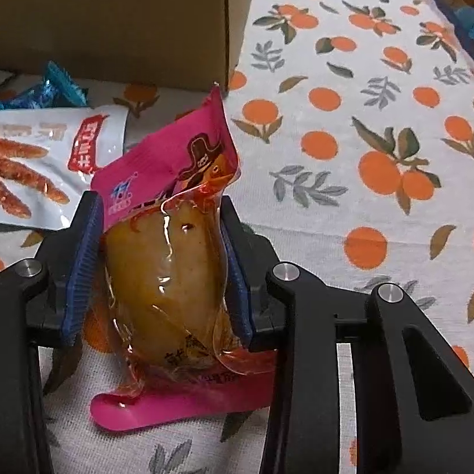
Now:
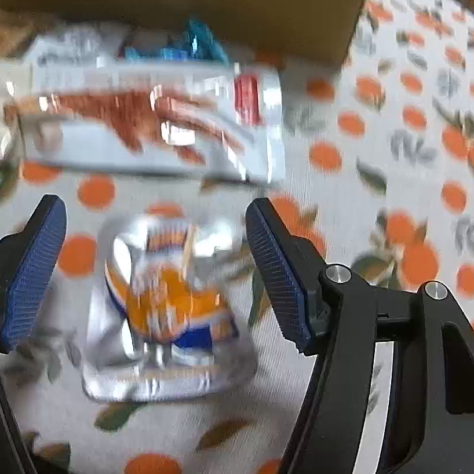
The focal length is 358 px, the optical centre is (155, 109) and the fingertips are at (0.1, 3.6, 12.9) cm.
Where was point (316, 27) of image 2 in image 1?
[185, 48]
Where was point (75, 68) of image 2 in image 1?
out of view
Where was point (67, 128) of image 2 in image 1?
out of view
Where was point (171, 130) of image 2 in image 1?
out of view
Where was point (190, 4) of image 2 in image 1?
[67, 41]
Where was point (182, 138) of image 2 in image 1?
[8, 189]
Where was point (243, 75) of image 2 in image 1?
[92, 116]
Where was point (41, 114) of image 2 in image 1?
out of view
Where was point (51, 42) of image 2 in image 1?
out of view
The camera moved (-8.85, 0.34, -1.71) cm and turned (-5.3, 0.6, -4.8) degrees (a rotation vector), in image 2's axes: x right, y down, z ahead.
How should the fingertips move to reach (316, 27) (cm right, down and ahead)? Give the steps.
Match in image 1: (185, 48)
Lens distortion: too large to triangulate
Depth ≈ 21.1 cm
Right of the camera ≈ 10.4 cm
Down from the camera ≈ -5.3 cm
From the fingertips = (right, down, depth) - fingertips = (10.4, -5.3, 21.1) - (0.1, 3.6, 12.9) = (10.3, -8.9, 8.2) cm
If I closed now, would that point be between the fingertips? no
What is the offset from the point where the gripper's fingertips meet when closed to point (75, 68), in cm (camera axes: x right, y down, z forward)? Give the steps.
Match in image 1: out of view, so can't triangulate
Depth ≈ 21.0 cm
Right of the camera = (x - centre x) * depth / focal length = (75 - 155) * 21.0 / 358 = -4.7 cm
Down from the camera = (y - centre y) * depth / focal length = (68 - 109) * 21.0 / 358 = -2.4 cm
From the fingertips = (right, down, depth) - fingertips = (-4.7, -2.4, 21.0) - (0.1, 3.6, 12.9) = (-4.8, -6.0, 8.1) cm
If I closed now, would that point be between the fingertips? no
